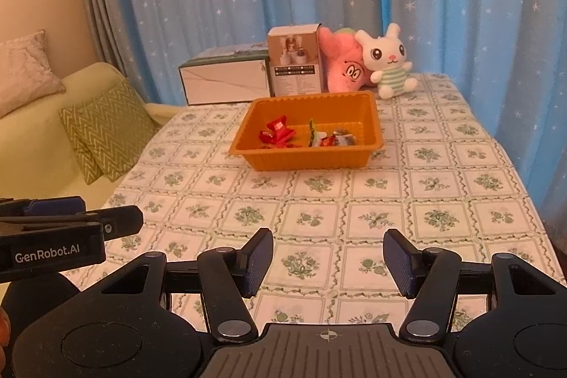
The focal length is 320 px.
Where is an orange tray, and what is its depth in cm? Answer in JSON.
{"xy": [351, 110], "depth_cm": 70.1}
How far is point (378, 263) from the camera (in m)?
0.409
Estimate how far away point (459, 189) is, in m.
0.512
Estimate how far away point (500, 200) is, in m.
0.474
